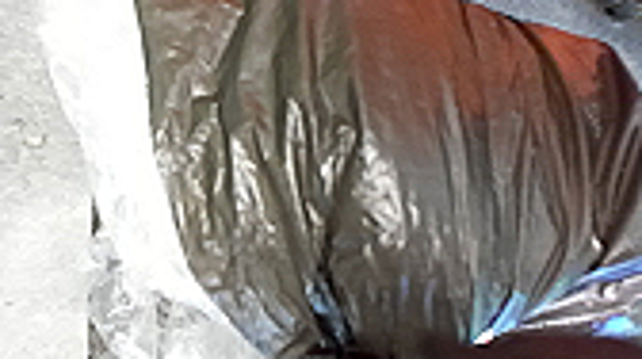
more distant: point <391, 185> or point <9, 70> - Point <9, 70>
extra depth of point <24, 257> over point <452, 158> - 7.7 inches
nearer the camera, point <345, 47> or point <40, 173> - Point <345, 47>
